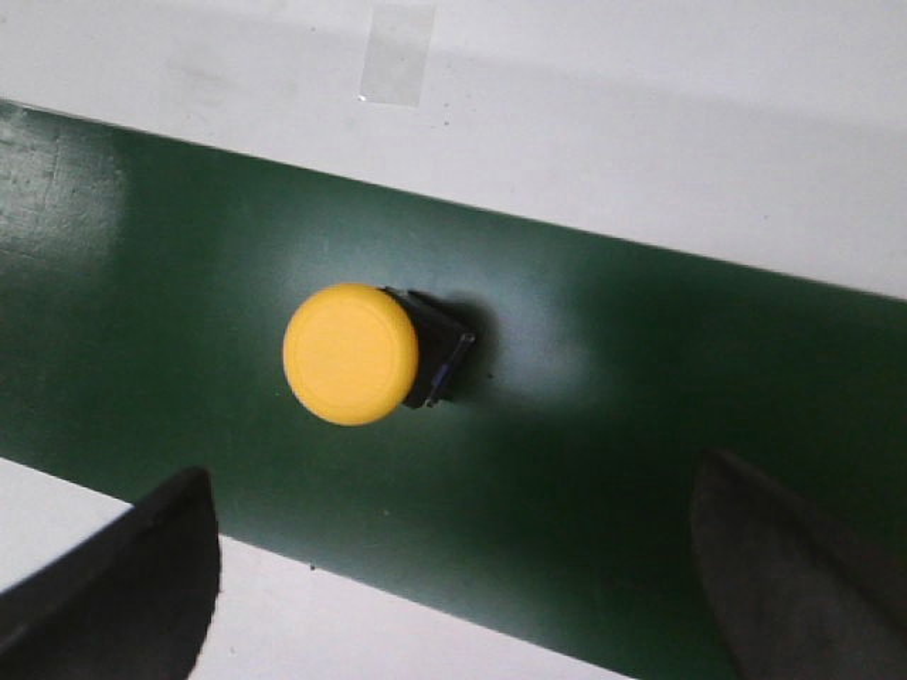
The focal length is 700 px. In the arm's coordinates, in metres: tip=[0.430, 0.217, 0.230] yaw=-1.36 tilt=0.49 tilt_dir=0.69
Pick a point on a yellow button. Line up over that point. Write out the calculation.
Yellow button: pixel (350, 343)
Going straight down, the gripper lands at: (556, 438)
Offset right in the picture: about -0.044 m
Offset up in the picture: about 0.032 m
Picture right, in the arm's axes = (cos(yaw), sin(yaw)) = (cos(-1.36), sin(-1.36)) = (0.209, -0.978)
Picture up, in the arm's axes = (-sin(yaw), cos(yaw)) = (0.978, 0.209)
Move = offset right * picture right + offset up * picture up = -0.044 * (0.209, -0.978) + 0.032 * (0.978, 0.209) = (0.022, 0.050) m
New position = tip + move = (0.430, 0.217) + (0.022, 0.050) = (0.452, 0.267) m
Length of the move = sqrt(0.022^2 + 0.050^2) = 0.055 m
Lined up to begin with (within 0.02 m)? 0.055 >= 0.02, so no
